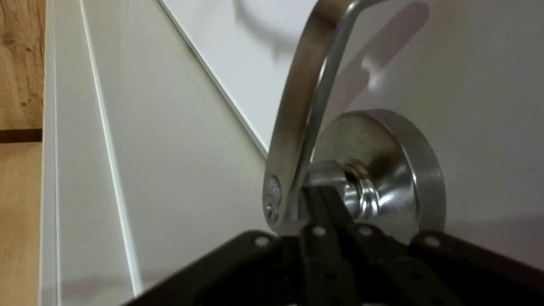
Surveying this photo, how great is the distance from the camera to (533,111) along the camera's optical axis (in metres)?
0.15

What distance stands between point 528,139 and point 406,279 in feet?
0.29

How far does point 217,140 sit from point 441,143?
0.673 feet

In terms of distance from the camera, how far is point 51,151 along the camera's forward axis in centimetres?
30.8

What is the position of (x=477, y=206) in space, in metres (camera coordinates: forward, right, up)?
(0.174, 0.084, -0.022)

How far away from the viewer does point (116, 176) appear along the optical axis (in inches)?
11.19

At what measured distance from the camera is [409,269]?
0.10m

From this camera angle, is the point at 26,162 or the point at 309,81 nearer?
the point at 309,81

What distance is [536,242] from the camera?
0.507 feet

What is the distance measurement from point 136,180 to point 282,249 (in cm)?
18.8

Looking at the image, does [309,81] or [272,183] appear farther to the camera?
[272,183]

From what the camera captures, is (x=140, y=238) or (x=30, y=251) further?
(x=30, y=251)

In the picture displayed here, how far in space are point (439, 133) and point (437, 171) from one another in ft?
0.06

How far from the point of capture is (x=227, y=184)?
302 millimetres

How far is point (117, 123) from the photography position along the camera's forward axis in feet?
1.11

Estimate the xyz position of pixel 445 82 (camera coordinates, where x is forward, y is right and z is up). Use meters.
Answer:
(0.181, 0.074, 0.030)

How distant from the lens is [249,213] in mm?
282

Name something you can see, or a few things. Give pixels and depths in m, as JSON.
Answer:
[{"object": "silver lever handle", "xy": [298, 113], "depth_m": 0.170}, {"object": "round rose", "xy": [420, 173], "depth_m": 0.184}, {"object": "white door", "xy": [512, 135], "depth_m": 0.158}]
